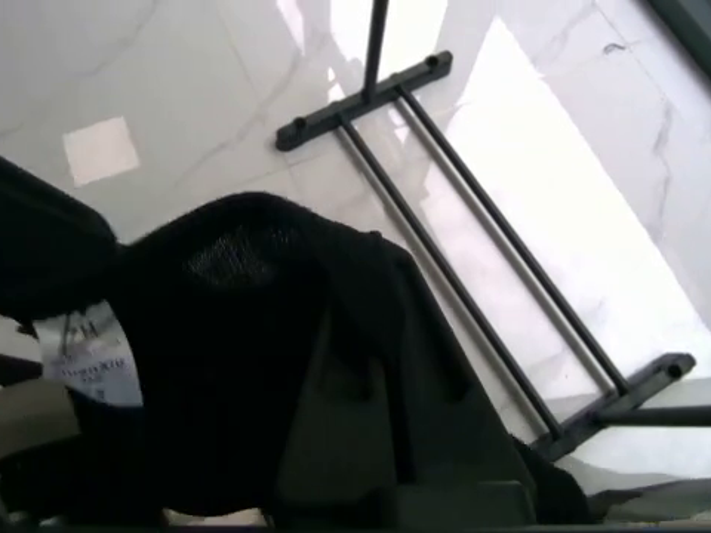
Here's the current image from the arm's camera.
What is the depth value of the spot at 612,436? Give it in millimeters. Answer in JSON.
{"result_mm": 828}
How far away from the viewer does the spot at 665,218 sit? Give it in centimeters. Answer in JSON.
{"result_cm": 95}
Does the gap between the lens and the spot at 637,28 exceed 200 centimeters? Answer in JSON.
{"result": false}
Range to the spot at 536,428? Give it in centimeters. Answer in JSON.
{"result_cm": 82}
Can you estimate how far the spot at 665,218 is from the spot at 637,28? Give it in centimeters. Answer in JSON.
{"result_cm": 46}
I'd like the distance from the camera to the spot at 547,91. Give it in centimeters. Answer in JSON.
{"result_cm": 103}
